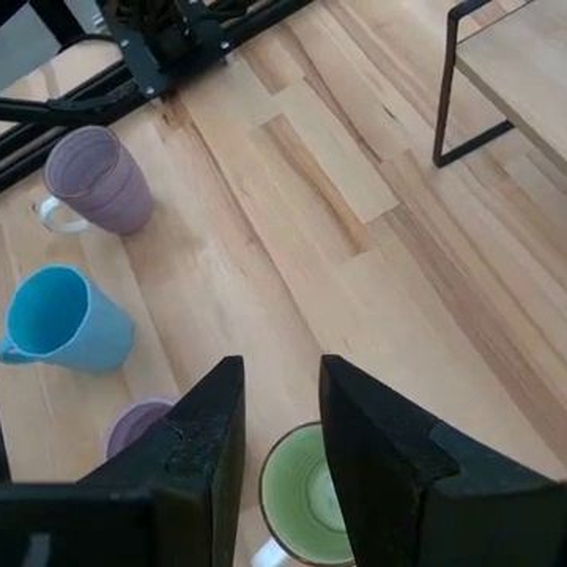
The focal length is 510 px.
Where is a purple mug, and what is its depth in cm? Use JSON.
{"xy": [93, 178], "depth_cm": 52.6}
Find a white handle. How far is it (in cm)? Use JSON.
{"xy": [73, 227], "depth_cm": 56.2}
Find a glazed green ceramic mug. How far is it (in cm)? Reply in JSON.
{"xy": [300, 506], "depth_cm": 39.0}
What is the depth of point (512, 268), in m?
0.44
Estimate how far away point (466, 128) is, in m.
0.51
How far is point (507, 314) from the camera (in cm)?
42.9
